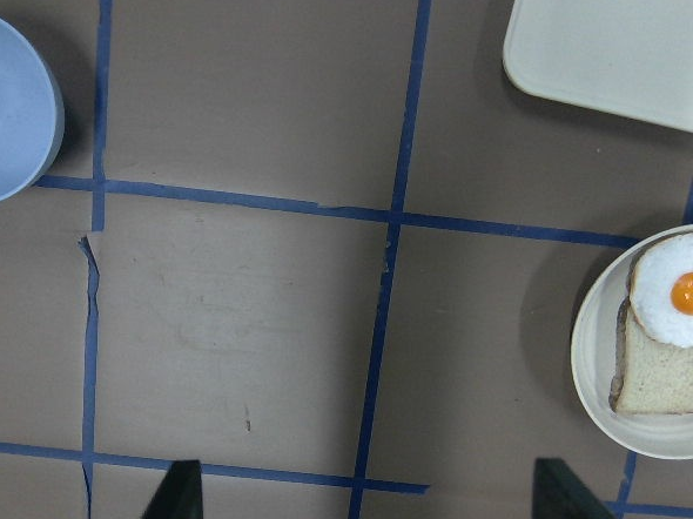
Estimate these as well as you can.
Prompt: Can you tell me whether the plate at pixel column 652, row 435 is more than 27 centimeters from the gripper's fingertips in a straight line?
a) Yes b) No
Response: a) Yes

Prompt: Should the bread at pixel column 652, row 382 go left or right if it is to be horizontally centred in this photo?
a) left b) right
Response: a) left

